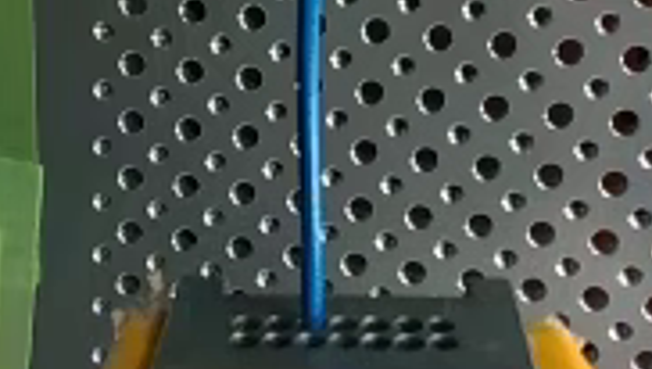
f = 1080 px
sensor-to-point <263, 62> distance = 34.9 centimetres
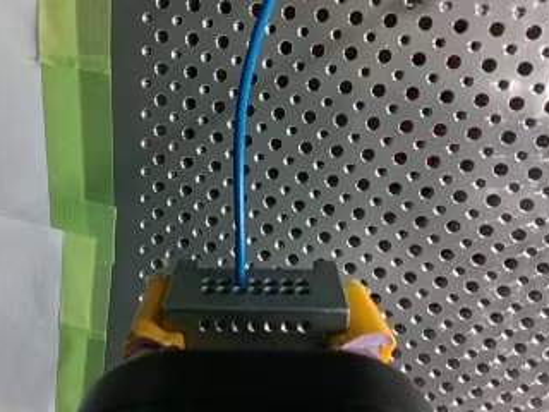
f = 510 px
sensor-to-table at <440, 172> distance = 33.3 centimetres
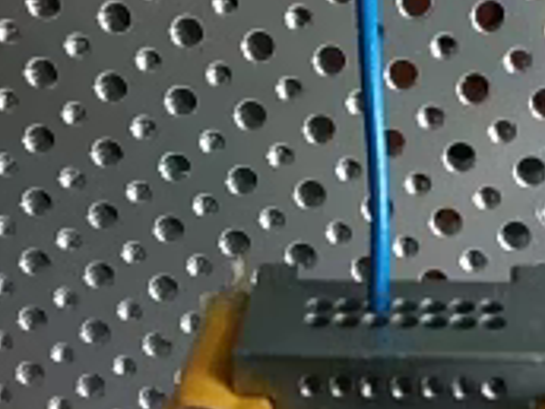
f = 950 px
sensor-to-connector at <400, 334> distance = 11.4 centimetres
